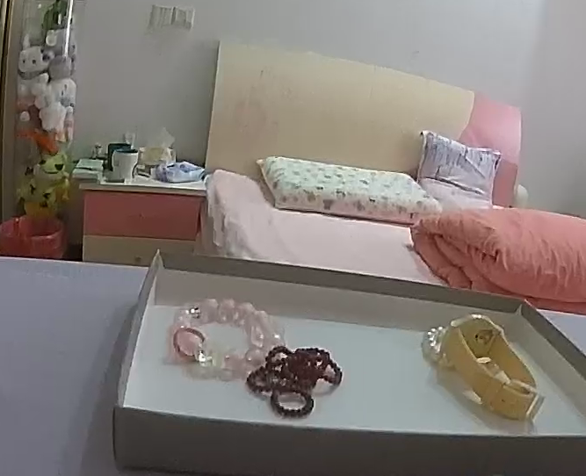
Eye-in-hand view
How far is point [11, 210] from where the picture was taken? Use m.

2.074

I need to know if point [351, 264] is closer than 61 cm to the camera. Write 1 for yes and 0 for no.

0

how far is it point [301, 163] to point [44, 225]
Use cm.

105.3

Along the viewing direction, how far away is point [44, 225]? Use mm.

1956

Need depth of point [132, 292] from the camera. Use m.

0.414

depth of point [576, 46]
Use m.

2.536

